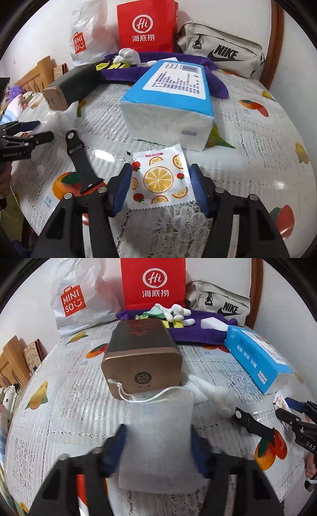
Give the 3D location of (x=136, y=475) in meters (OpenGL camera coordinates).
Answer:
(-0.018, -0.072, -0.092)

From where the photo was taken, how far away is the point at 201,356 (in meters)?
0.211

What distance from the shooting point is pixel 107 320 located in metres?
0.340

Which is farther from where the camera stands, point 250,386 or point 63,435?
point 250,386

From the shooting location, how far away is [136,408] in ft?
0.457

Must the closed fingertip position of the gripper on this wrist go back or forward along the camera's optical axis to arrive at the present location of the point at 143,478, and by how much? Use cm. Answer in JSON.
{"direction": "back", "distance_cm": 4.0}

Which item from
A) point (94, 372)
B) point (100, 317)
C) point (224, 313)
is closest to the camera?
point (94, 372)

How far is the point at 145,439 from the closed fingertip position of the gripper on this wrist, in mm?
20

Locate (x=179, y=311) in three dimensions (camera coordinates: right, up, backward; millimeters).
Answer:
(50, 179, -208)

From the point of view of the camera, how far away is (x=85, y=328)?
0.329 meters

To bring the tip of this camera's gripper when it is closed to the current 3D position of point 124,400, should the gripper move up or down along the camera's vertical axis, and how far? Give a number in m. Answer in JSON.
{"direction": "up", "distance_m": 0.029}

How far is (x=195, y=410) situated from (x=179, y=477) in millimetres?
78

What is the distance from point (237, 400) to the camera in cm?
14.6

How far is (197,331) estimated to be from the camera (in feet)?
0.675

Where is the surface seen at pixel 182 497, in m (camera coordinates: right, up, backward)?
(0.023, -0.090, -0.079)

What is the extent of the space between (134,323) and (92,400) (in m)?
0.127

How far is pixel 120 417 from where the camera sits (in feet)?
0.433

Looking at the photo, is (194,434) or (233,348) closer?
(194,434)

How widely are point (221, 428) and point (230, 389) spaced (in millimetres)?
70

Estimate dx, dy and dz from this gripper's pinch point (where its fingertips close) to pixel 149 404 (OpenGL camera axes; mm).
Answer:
(-8, 25, -10)

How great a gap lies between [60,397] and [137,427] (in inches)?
5.33

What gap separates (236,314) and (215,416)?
53.3 centimetres

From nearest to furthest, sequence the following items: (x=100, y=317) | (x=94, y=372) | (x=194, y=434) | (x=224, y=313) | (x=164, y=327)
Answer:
1. (x=194, y=434)
2. (x=164, y=327)
3. (x=94, y=372)
4. (x=100, y=317)
5. (x=224, y=313)

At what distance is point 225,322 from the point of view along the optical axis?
0.305 metres

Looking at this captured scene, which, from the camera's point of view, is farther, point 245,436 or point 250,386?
point 250,386

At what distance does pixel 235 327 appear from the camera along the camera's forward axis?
191mm

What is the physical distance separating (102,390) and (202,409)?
0.436 ft
